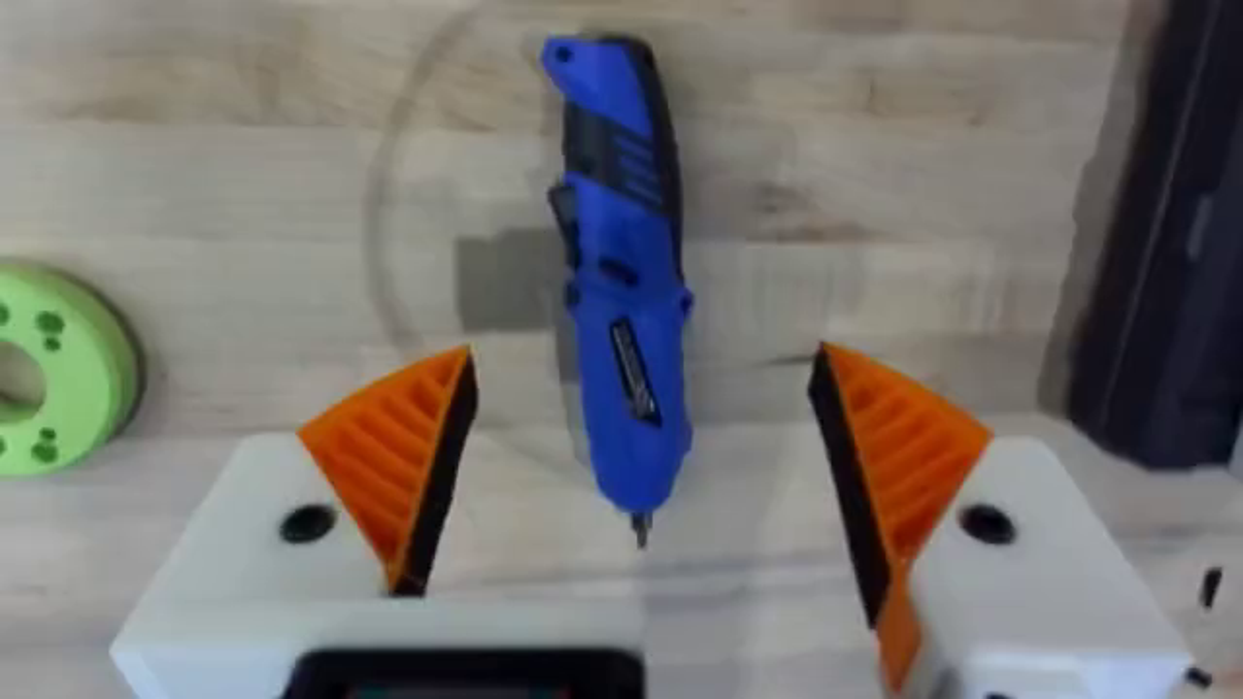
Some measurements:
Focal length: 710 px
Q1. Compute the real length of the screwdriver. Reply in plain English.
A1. Looks like 215 mm.

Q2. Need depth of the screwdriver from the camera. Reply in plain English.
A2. It's about 286 mm away.

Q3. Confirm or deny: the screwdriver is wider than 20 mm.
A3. Yes

